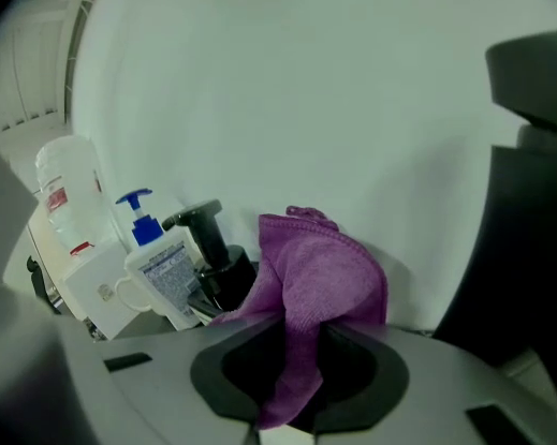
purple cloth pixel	(x=318, y=278)
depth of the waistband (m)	Not in this picture.
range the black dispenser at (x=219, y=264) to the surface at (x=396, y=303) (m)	0.146
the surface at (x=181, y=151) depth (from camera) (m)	0.147
